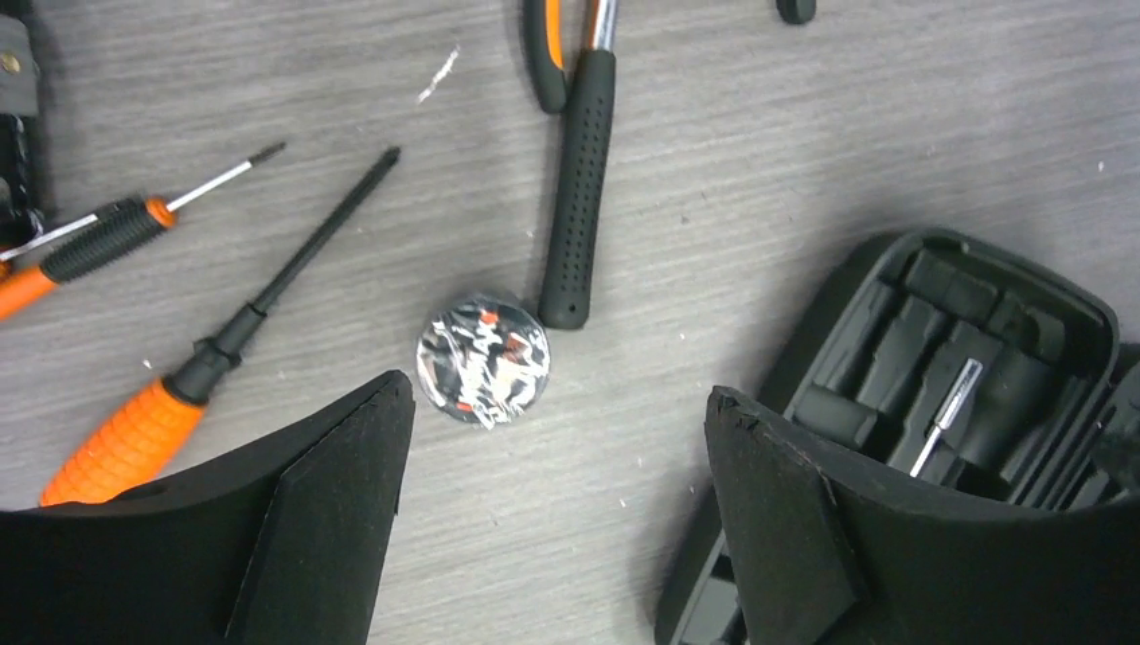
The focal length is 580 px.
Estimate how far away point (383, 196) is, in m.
0.225
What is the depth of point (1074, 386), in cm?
27.2
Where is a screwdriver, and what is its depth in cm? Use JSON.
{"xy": [128, 222], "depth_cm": 20.2}
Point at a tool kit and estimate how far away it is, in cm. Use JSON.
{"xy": [952, 368], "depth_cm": 26.4}
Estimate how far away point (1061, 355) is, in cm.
27.5
